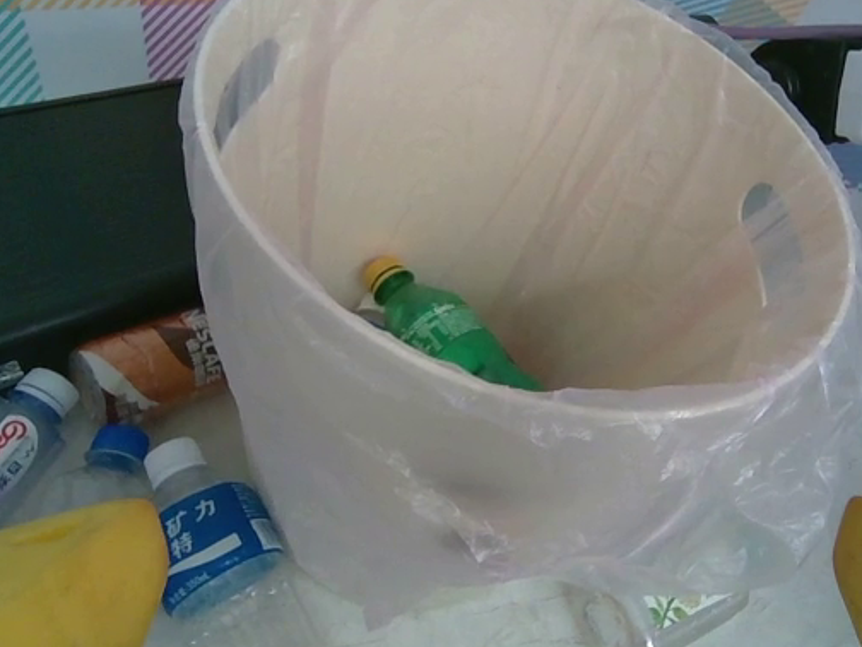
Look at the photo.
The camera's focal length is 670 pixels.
Taking the green bottle as the fixed target, in which direction, right or left, must the blue cap at (117, 445) travel within the frame?
right
The bin at (443, 91): move left or right to align with the gripper?
right
Starting from the bin at (443, 91), which way in the image do you go to reach the blue cap at (117, 445): up or down?
down
